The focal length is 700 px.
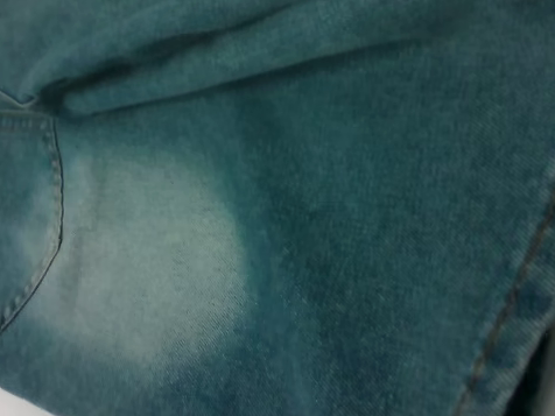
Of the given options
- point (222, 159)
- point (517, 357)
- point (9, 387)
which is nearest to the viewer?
point (517, 357)

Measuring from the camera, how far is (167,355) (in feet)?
0.926

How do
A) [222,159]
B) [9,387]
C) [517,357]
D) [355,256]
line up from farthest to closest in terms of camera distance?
[9,387], [222,159], [355,256], [517,357]

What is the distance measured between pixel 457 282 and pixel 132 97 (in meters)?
0.171

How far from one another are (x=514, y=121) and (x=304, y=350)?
0.098 metres

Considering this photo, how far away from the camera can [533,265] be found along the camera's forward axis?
19.5cm

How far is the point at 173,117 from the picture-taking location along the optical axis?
0.302 m

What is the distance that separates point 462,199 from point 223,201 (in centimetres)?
10.0

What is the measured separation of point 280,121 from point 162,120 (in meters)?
0.069

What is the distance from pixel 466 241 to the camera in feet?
0.681

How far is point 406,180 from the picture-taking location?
0.224 metres

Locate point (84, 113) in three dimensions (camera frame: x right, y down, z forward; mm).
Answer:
(-94, -46, 341)

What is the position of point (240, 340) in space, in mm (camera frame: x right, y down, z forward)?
(-13, 49, 258)

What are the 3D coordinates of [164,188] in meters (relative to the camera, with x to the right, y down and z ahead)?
(-0.048, -0.009, 0.301)

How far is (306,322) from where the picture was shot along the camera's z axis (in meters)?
0.239

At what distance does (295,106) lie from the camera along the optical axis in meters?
0.257

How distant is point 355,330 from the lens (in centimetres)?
22.6

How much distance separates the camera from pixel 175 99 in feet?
0.992

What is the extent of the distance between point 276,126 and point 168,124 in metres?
0.063

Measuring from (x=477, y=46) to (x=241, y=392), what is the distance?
14.1 cm

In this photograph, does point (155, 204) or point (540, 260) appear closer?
point (540, 260)

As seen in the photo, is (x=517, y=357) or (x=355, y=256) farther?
(x=355, y=256)

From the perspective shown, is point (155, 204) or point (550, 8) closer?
point (550, 8)
